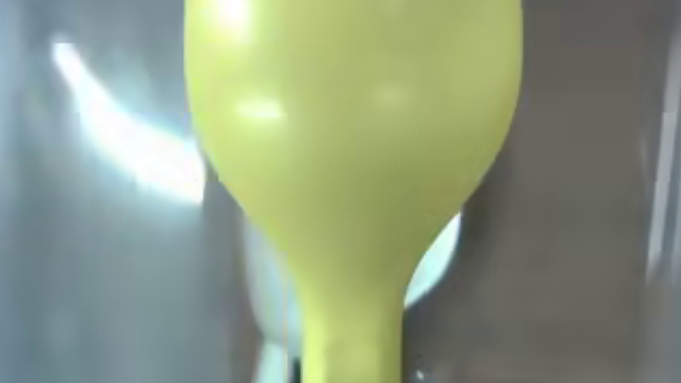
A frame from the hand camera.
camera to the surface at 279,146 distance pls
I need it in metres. 0.080
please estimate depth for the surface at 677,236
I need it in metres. 0.183
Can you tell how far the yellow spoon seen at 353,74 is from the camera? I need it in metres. 0.077
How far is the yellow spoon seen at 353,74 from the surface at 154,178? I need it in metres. 0.178
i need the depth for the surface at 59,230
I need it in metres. 0.259
